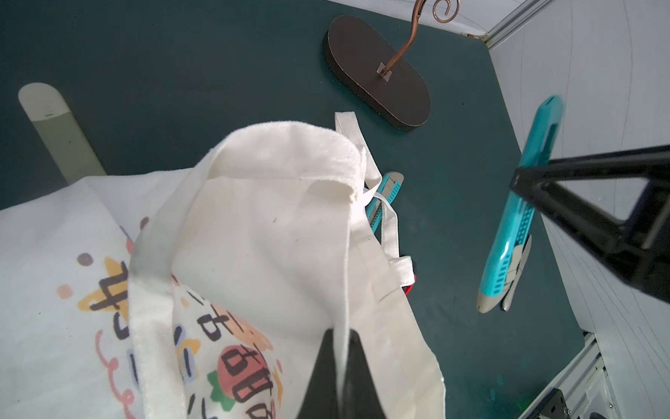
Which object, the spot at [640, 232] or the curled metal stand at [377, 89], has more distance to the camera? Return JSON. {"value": "curled metal stand at [377, 89]"}
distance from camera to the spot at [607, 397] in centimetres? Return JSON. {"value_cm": 55.2}
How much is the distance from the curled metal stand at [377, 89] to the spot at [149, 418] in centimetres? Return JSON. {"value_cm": 42.2}
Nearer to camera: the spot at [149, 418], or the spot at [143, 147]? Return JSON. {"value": "spot at [149, 418]"}
